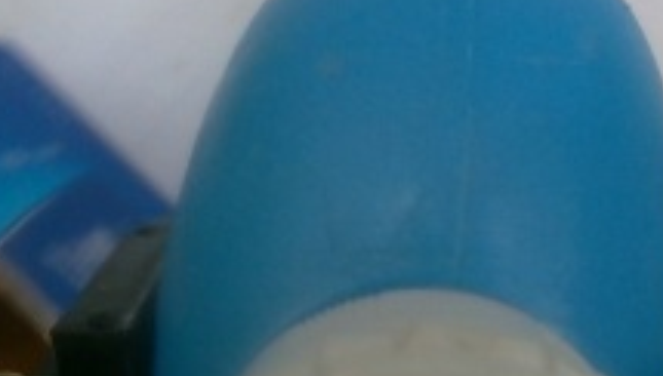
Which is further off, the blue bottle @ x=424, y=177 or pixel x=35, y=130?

Pixel x=35, y=130.

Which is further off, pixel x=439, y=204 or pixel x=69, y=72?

Pixel x=69, y=72.

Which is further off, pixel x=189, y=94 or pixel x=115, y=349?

Pixel x=189, y=94.

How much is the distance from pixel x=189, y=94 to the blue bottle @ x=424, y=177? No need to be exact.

Approximately 303 millimeters.

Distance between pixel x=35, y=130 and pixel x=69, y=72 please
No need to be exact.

Approximately 67 millimeters.

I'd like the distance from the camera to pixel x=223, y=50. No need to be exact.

Approximately 352 millimeters.

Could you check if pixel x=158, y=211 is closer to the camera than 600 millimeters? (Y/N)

Y.

